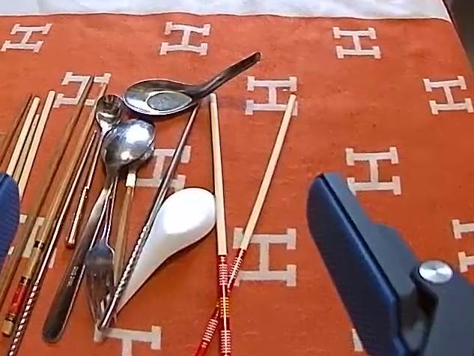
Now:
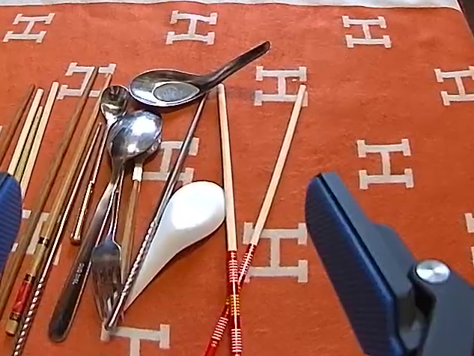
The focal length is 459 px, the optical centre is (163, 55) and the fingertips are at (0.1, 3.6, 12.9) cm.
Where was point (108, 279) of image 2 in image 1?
[102, 282]
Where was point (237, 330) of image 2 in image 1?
[227, 332]
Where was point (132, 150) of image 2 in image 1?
[125, 157]
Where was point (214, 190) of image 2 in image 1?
[205, 196]
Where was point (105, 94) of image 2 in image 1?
[100, 103]
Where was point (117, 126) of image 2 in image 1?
[112, 134]
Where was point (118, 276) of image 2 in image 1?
[111, 279]
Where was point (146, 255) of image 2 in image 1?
[138, 259]
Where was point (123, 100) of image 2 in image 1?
[118, 108]
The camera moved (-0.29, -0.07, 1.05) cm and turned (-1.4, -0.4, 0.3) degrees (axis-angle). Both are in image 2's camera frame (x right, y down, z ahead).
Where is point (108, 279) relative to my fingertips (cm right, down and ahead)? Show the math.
Same point in image 1: (102, 282)
Lens distortion: too large to triangulate
Depth by eye ≈ 27.6 cm
Right of the camera ≈ -3.6 cm
Down from the camera ≈ 14.7 cm
From the fingertips = (right, down, depth) - fingertips = (-3.6, 14.7, 27.6) - (0.1, 3.6, 12.9) = (-3.7, 11.1, 14.7) cm
If I closed now, would that point be between the fingertips? no
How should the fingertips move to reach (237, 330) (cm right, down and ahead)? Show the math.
Same point in image 1: (227, 332)
Lens distortion: large, but it mostly cancels out here
Corrected for the turn = (227, 332) rotated by (1.4, 0.4, -0.3) degrees = (231, 317)
Shift in y = 317 - 330 = -13 px
Pixels from centre = 317 - 55 = 262 px
Depth = (focal length · move down - pixels from centre · move ahead) / shift = (459 · (-0.07) - 262 · 1.05) / (-13) = (-32.13 - 275.1) / (-13) = -307.23 / (-13) = 23.6 cm
Right of the camera ≈ 4.4 cm
Down from the camera ≈ 16.4 cm
From the fingertips = (right, down, depth) - fingertips = (4.4, 16.4, 23.6) - (0.1, 3.6, 12.9) = (4.3, 12.8, 10.7) cm
If I closed now, would that point be between the fingertips? no
